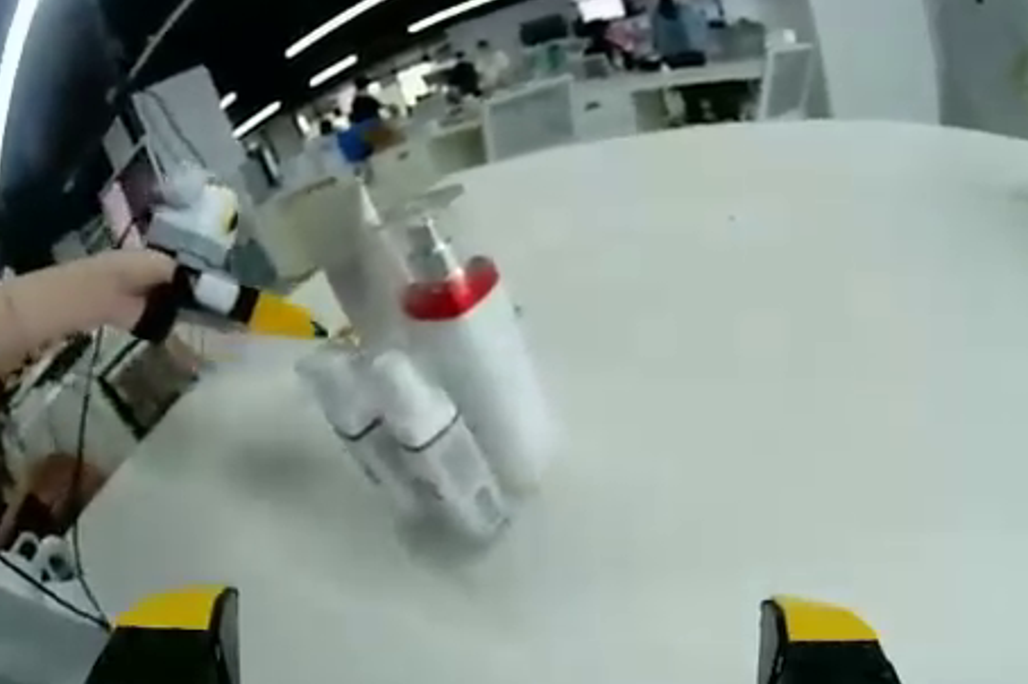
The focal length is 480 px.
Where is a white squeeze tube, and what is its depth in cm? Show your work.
Pixel: (447, 465)
Edges: (405, 461), (466, 431)
Apparent span = √((466 - 405)² + (461 - 431)²) = 68 px
True span ≈ 3.0 cm
Depth = focal length · true span / apparent span = 480 · 3.0 / 68 = 21.2 cm
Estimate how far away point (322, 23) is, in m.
4.248
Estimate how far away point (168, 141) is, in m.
3.505
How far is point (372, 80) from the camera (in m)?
4.829
